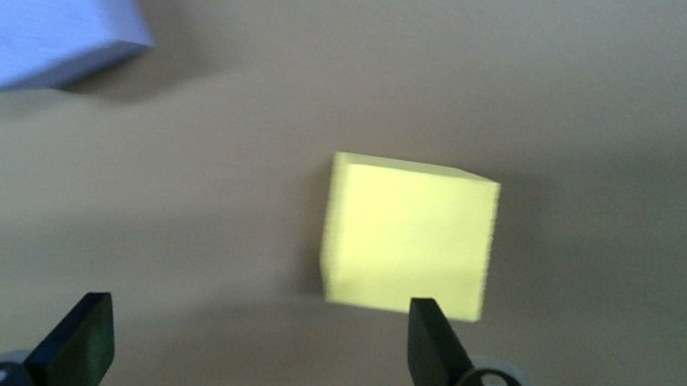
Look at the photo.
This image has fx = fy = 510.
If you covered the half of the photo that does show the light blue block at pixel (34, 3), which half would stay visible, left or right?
Right.
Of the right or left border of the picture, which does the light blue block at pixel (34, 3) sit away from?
Right.
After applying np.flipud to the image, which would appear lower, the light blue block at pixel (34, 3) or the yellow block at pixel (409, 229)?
The light blue block.
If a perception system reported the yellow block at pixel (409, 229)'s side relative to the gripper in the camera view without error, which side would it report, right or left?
Right.
